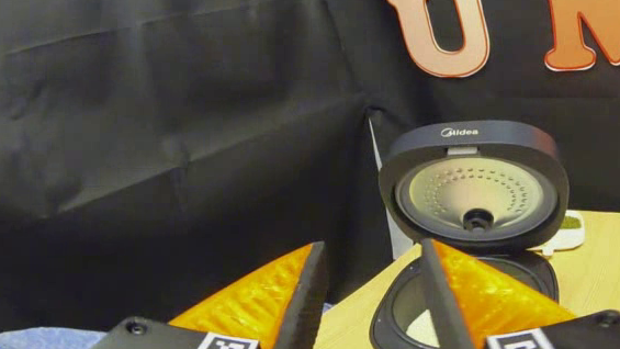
Prompt: Find the distance between the cooker seen at (468, 243) and the camera. In m, please.
Response: 0.458

Prompt: How far does the camera sit from point (478, 7)? In m, please.
Response: 0.669

Prompt: How far is point (186, 247) from where the picture was taken? In m, please.
Response: 0.855

Prompt: Which is closer to where the photo was taken from, point (89, 224) or point (601, 286)?
Response: point (601, 286)

